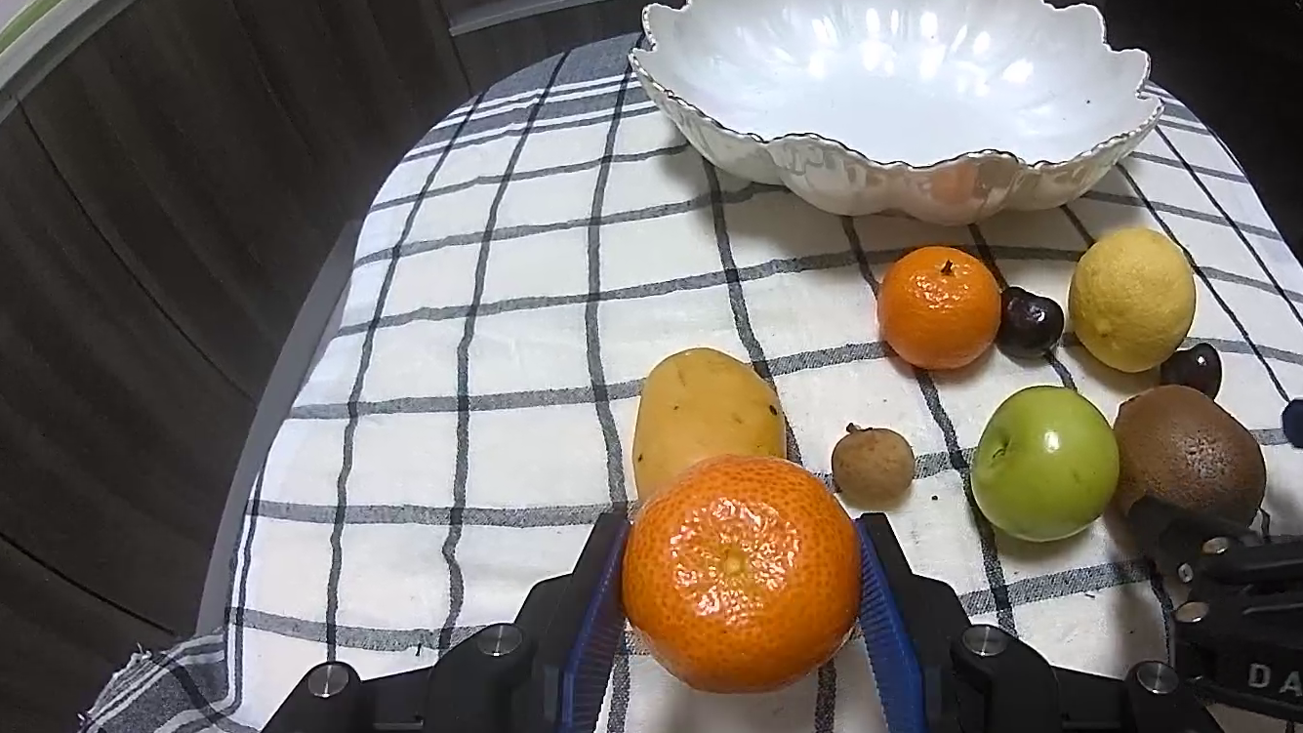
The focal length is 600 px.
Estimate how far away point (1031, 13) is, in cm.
31.3
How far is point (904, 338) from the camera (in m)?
0.212
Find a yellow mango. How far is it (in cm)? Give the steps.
Pixel: (705, 411)
Edge pixels: (633, 435), (774, 391)
Size in the image = √((774 − 633)² + (435 − 391)²) = 148 px
True size ≈ 4.7 cm
Depth = focal length × true size / size in the image = 600 × 4.7 / 148 = 19.1 cm
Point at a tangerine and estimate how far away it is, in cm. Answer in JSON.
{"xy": [742, 571], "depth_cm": 9.5}
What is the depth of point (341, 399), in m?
0.240
